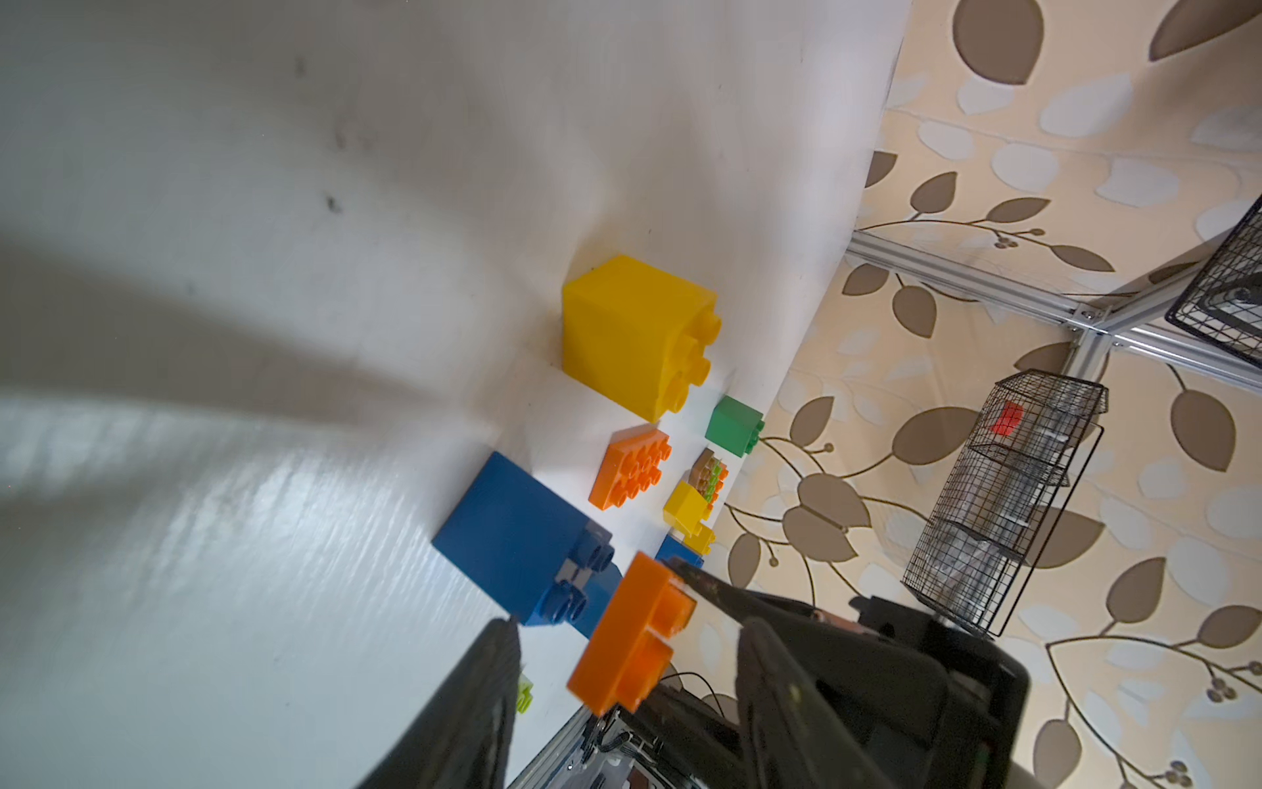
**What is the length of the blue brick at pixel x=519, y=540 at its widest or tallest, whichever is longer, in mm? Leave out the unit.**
46

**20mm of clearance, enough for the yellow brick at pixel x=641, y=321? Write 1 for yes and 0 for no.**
0

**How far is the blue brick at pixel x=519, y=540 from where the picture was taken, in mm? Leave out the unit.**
128

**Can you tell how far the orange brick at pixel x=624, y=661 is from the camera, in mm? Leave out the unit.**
122

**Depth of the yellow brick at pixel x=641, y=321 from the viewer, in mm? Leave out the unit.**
124

